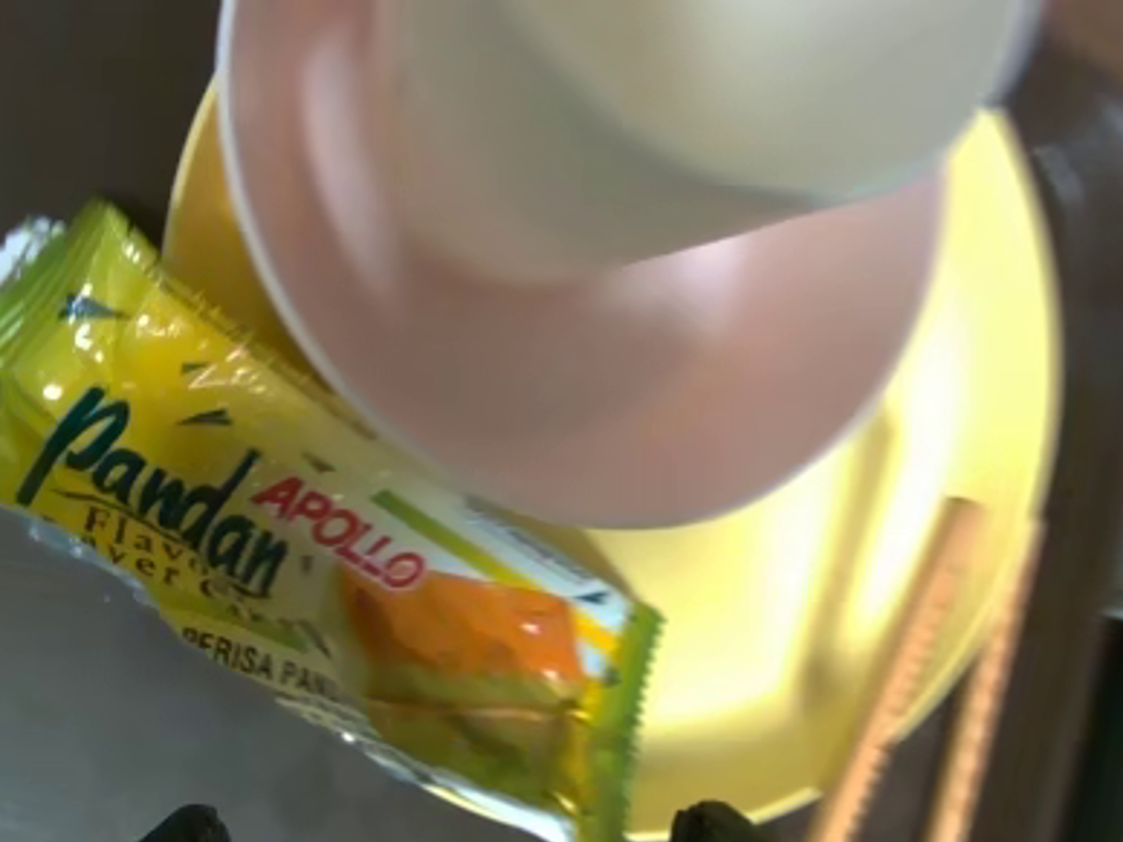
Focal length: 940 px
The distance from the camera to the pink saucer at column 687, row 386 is 0.160m.
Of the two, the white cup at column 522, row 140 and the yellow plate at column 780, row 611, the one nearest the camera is the white cup.
